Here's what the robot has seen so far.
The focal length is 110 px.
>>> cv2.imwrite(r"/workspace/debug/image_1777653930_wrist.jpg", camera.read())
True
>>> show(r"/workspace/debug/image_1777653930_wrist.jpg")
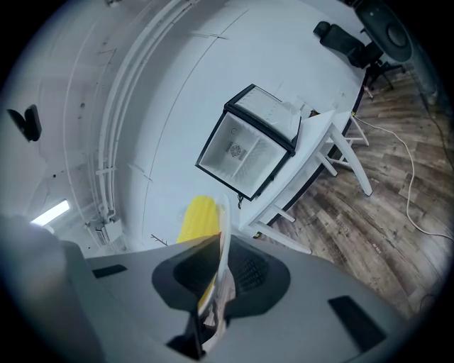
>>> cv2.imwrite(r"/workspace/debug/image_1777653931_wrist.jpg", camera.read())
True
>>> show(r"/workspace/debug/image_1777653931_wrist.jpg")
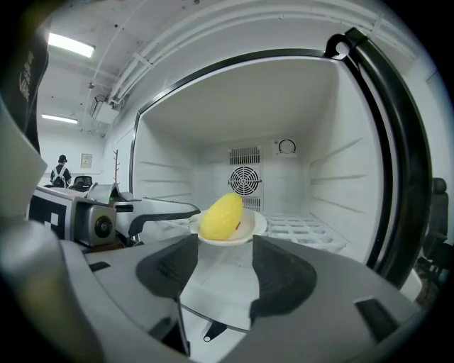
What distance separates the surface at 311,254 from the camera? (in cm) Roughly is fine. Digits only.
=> 5
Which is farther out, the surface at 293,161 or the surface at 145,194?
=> surface at 293,161
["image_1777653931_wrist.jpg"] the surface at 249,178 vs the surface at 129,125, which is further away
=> surface at 129,125
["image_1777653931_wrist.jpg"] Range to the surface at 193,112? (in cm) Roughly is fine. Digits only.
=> 19
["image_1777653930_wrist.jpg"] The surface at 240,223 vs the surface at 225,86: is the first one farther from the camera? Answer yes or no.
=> no
